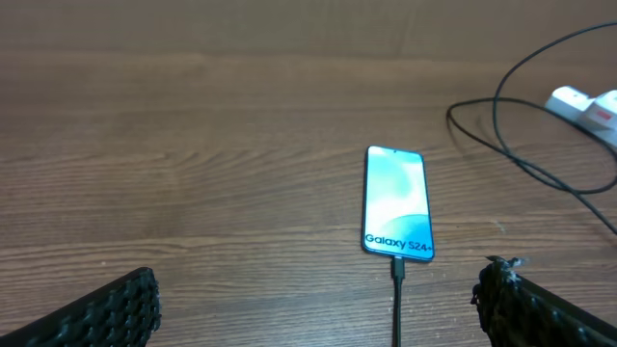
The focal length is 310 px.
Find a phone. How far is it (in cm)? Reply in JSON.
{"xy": [397, 230], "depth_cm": 33.9}
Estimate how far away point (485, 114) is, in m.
0.52
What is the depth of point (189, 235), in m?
0.32
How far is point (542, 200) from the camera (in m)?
0.40
